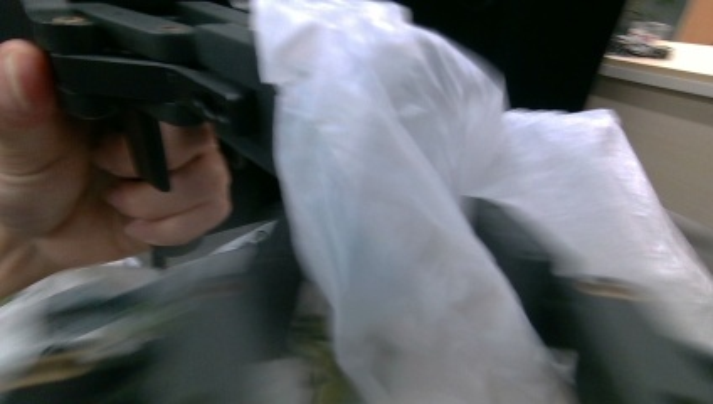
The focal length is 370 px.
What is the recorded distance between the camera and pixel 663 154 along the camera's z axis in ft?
4.786

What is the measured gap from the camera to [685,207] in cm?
143.1

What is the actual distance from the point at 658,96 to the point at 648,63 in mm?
186

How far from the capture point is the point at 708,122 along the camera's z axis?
1308 mm

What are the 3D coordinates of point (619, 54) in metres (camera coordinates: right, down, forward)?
(1.217, -0.677, 1.672)

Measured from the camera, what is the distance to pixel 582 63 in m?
1.326

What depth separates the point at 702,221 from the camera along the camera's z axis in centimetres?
139.0

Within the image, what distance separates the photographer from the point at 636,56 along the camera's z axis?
5.394 feet

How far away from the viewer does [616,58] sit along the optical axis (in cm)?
163.3

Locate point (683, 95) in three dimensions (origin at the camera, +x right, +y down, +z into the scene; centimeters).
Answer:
(122.8, -39.9, 136.1)

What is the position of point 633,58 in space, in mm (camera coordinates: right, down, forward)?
(1237, -640, 1618)

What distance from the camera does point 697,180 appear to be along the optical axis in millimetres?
1377

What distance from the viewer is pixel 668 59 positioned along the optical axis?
156.5 centimetres
